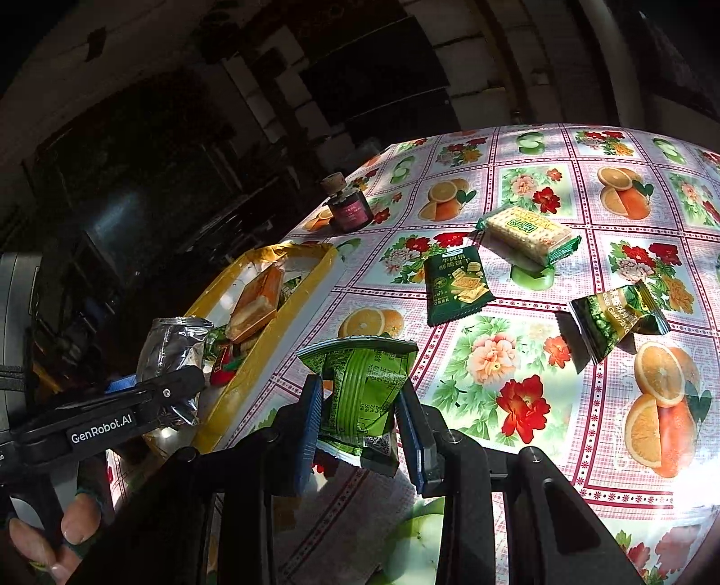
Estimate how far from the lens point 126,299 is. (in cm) 210.2 centimetres
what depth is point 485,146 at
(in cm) 35.3 centimetres
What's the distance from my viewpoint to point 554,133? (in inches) 11.0 inches
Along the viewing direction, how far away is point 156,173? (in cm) 224.5 centimetres
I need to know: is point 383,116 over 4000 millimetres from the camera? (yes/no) no
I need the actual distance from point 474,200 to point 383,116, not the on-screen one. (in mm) 2377 millimetres
